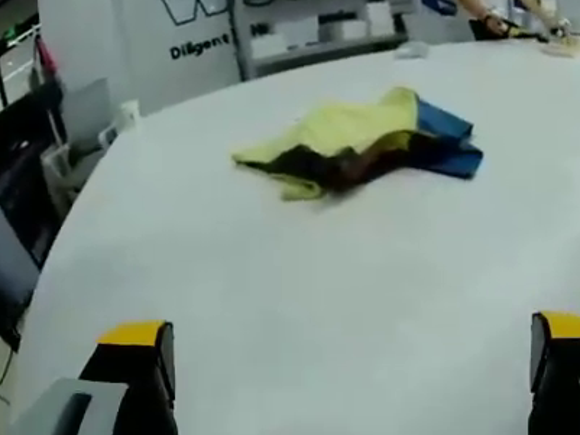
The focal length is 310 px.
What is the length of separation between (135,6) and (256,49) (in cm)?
124.6

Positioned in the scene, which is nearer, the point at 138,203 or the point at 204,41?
the point at 138,203

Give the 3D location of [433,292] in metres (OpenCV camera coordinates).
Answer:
(0.101, 0.058, 0.203)

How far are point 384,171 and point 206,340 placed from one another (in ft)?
0.883

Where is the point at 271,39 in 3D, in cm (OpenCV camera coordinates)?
(-18.7, -124.8, 193.8)

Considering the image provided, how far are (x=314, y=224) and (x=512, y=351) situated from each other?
8.25 inches

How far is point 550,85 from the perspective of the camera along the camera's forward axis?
0.498 metres

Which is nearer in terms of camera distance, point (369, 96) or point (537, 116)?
point (537, 116)

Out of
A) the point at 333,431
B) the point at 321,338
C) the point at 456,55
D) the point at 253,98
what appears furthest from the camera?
the point at 456,55

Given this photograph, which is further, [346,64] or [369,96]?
[346,64]

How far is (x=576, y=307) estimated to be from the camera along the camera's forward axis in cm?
14.1

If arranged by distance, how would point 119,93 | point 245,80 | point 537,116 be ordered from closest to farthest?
1. point 537,116
2. point 119,93
3. point 245,80

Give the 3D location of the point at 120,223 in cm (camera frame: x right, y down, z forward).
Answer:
(-24.3, 1.5, 39.1)

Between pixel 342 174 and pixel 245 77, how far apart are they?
8.400 ft

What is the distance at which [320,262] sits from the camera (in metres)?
0.258

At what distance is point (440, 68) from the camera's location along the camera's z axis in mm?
734

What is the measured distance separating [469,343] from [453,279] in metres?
0.057

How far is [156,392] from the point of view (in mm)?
77

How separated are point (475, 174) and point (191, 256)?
0.323 metres

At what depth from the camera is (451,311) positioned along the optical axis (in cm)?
18.5

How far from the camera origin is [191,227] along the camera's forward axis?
1.133 ft

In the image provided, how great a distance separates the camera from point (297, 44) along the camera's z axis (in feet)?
7.164

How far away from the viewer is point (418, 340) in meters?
0.176
